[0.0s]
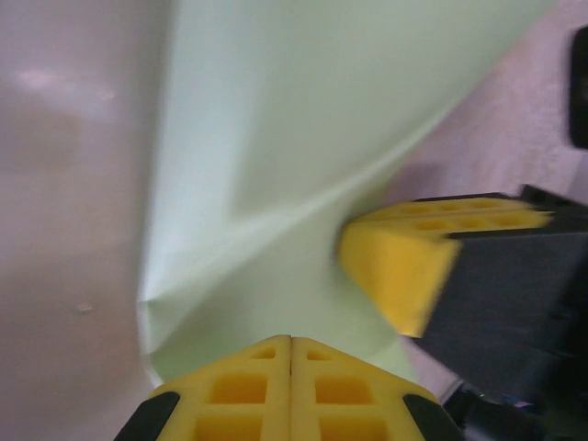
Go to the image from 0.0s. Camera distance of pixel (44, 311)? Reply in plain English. Looking through the camera, pixel (44, 311) is about 2.7 inches away.
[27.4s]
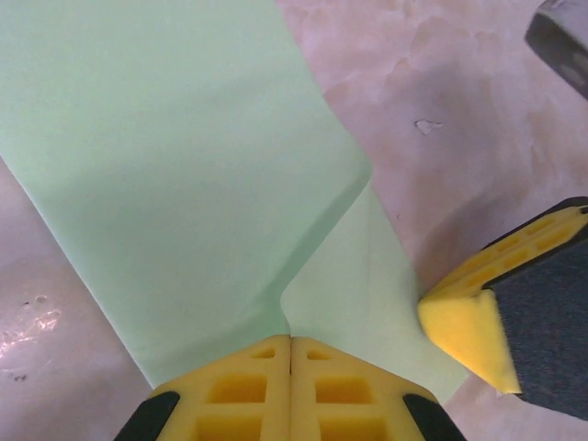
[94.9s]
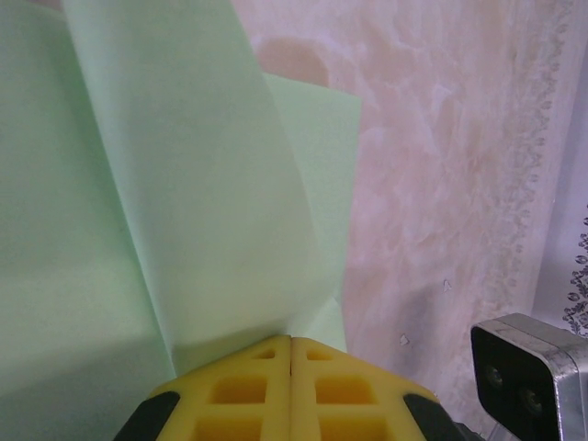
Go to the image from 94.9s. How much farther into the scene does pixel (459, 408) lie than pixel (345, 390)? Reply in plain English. Pixel (459, 408) is farther from the camera than pixel (345, 390) by 8.1 inches.
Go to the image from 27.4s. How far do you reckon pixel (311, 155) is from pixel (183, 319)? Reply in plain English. The distance of pixel (311, 155) from pixel (183, 319) is about 2.7 inches.
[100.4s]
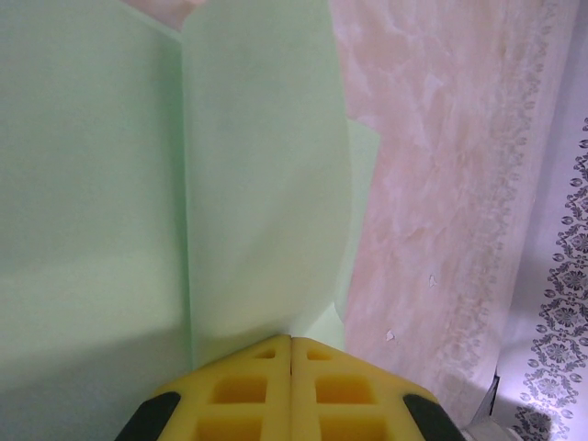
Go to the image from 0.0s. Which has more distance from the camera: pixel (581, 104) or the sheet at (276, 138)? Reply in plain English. Comparing the sheet at (276, 138) with pixel (581, 104), the object at greater depth is pixel (581, 104).
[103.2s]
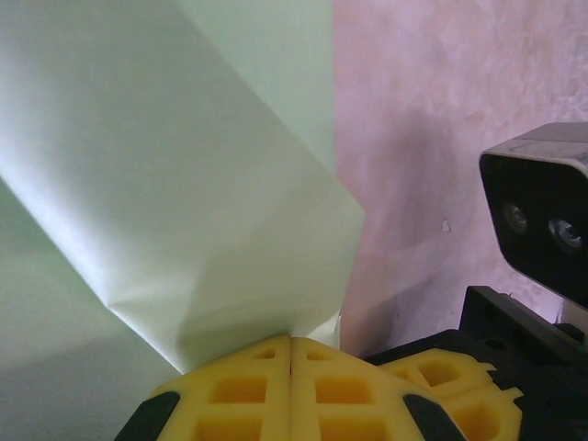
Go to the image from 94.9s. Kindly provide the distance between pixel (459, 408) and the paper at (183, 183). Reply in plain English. Measured point to point, pixel (459, 408) and the paper at (183, 183) are 11.9 inches apart.
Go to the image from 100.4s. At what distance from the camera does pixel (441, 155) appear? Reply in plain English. Pixel (441, 155) lies at roughly 6.7 inches from the camera.
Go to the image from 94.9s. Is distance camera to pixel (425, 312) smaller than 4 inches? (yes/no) no
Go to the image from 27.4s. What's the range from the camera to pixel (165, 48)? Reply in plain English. From where the picture was taken, pixel (165, 48) is about 4.4 inches away.
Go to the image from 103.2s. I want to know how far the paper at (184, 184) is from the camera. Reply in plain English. Looking through the camera, the paper at (184, 184) is about 2.5 inches away.
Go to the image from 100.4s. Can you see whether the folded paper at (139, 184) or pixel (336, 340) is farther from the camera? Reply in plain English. Checking the folded paper at (139, 184) against pixel (336, 340), the farther from the camera turns out to be pixel (336, 340).
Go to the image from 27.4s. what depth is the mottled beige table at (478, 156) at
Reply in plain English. The photo places the mottled beige table at (478, 156) at a depth of 6.6 inches.
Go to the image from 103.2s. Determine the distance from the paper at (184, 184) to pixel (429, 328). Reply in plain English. Measured in 3D, the distance from the paper at (184, 184) to pixel (429, 328) is 5.8 inches.
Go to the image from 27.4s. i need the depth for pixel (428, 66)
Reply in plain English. The camera sees pixel (428, 66) at a depth of 6.3 inches.
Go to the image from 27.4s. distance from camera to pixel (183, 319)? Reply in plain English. In camera coordinates, pixel (183, 319) has a depth of 4.1 inches.
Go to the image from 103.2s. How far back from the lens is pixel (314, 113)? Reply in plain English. The photo places pixel (314, 113) at a depth of 3.3 inches.
